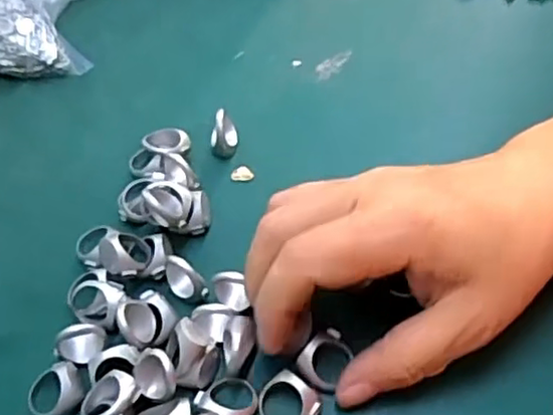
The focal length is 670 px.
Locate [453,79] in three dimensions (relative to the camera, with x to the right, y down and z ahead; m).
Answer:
(0.097, -0.069, 0.371)

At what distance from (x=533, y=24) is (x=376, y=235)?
224 mm

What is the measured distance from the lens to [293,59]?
378 mm

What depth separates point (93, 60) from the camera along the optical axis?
0.389 meters

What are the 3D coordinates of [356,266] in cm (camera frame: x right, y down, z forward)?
(2.7, 2.1, 23.0)

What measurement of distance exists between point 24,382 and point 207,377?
0.076m

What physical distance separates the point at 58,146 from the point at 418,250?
209 mm

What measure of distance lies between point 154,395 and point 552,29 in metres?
0.296

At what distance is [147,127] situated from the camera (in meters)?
0.355

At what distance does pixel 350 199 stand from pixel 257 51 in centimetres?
16.7

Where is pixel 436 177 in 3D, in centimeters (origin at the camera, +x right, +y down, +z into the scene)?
(6.0, -1.1, 25.1)

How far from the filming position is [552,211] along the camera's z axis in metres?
0.245

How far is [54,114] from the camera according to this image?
36.6 centimetres

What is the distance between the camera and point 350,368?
250 millimetres

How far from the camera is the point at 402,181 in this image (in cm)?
24.7

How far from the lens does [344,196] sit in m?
0.249

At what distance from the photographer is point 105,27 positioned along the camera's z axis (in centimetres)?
40.3
